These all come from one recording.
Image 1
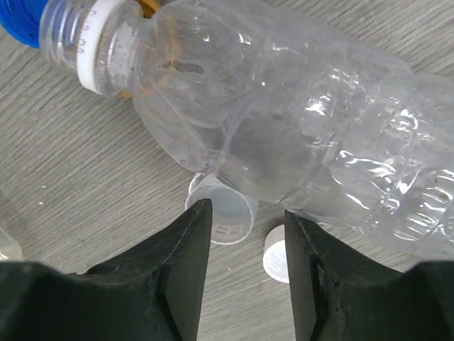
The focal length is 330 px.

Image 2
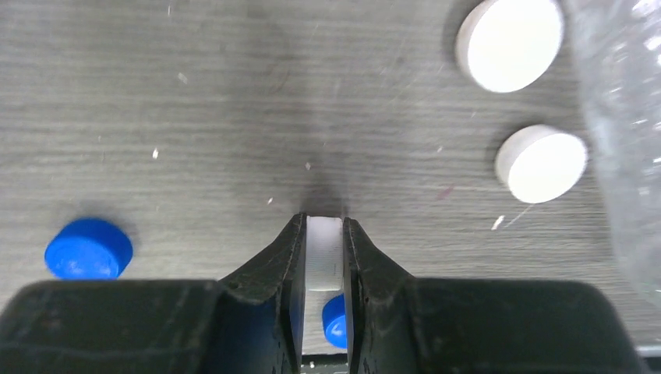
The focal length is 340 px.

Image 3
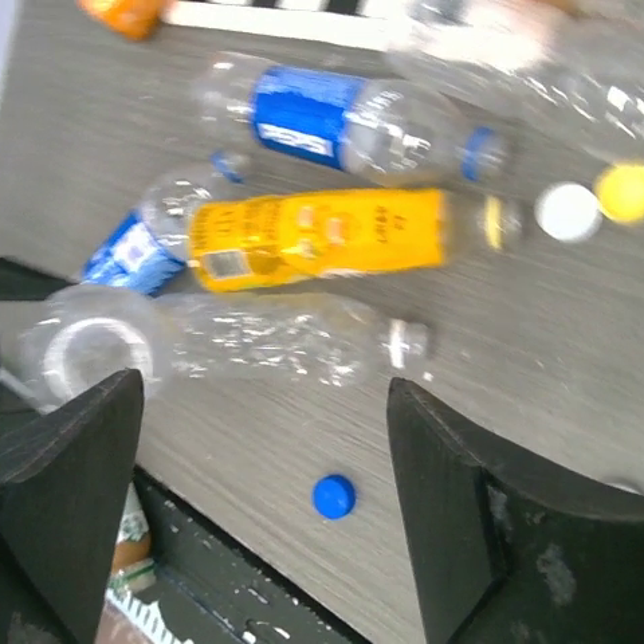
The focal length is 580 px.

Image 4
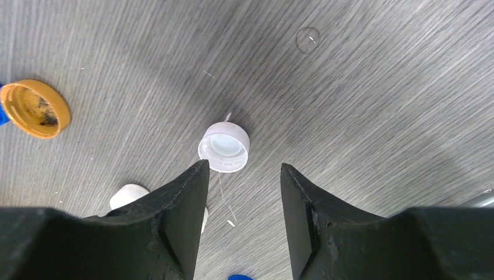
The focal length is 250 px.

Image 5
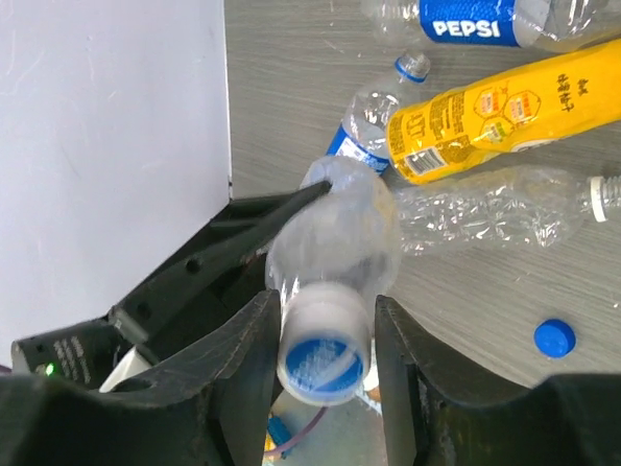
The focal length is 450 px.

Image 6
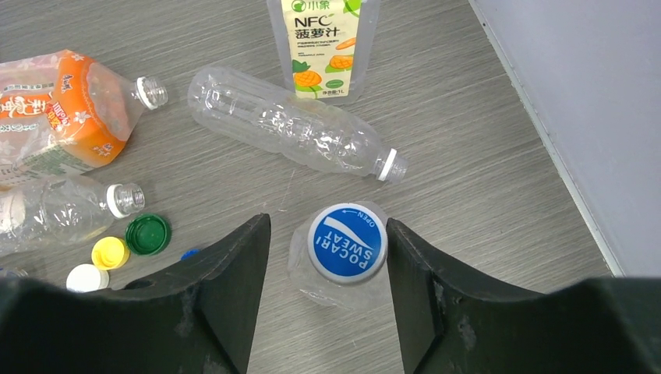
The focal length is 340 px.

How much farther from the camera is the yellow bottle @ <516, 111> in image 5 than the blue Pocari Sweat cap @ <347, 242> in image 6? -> 174 mm
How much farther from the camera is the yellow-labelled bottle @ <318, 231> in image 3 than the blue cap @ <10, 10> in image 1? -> 231 mm
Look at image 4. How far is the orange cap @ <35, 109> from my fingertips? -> about 158 mm
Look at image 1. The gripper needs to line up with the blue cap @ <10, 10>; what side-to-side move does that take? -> left 92 mm
